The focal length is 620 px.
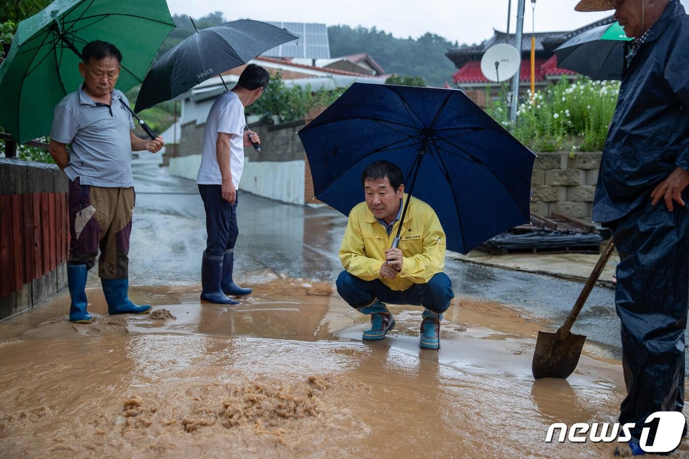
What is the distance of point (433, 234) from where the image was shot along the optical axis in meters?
3.64

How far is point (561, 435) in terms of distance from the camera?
98.9 inches

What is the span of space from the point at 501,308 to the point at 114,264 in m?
3.17

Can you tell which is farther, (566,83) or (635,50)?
(566,83)

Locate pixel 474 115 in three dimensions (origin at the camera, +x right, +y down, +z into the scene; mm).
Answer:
(714, -624, 3408)

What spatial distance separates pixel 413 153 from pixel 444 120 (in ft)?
1.22

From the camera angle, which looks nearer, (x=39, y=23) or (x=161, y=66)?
(x=39, y=23)

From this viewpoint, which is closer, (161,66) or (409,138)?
(409,138)

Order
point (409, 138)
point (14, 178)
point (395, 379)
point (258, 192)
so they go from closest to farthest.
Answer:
point (395, 379), point (409, 138), point (14, 178), point (258, 192)

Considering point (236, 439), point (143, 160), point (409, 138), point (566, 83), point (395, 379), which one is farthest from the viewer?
point (143, 160)

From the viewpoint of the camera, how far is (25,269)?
4.66m

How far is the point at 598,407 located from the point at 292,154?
44.7ft

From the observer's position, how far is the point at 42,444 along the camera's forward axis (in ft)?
7.32

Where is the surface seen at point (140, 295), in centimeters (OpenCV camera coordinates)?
(-177, 57, 539)

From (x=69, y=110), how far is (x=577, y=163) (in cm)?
787

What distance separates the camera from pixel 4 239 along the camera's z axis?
430 cm

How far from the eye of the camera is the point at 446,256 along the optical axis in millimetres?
8203

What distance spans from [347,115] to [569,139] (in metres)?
7.65

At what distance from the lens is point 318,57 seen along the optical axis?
33812 mm

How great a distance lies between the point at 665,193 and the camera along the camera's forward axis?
240cm

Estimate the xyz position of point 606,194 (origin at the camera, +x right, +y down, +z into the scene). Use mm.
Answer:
(1131, -153, 2686)

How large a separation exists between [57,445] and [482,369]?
2129 millimetres

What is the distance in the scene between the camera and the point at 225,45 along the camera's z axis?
4629mm
